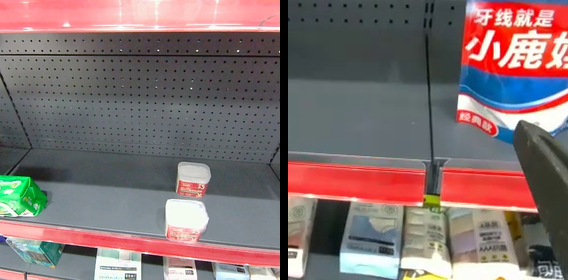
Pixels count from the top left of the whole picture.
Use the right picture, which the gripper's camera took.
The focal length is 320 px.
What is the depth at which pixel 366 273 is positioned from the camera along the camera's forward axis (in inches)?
25.50

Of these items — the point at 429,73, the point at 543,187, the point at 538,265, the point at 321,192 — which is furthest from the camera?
the point at 538,265

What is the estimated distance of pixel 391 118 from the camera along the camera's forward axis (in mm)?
374

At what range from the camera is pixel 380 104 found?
0.392 metres

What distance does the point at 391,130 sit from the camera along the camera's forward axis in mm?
358

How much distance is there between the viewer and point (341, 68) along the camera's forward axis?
445mm

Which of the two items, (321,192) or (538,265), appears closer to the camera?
(321,192)

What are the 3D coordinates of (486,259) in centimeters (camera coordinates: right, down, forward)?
(10.6, 22.7, 64.7)

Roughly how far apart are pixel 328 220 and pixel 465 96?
0.515 m

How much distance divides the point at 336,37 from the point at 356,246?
41.0cm

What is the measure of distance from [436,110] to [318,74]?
17.2 centimetres

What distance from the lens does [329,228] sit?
710mm

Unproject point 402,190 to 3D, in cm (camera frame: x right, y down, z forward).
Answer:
(-2.6, 5.0, 32.2)

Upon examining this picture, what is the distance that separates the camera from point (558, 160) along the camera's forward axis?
0.370 feet

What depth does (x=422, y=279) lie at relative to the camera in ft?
2.146

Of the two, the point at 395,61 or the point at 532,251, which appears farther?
the point at 532,251

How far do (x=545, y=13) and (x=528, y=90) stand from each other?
6.5 centimetres
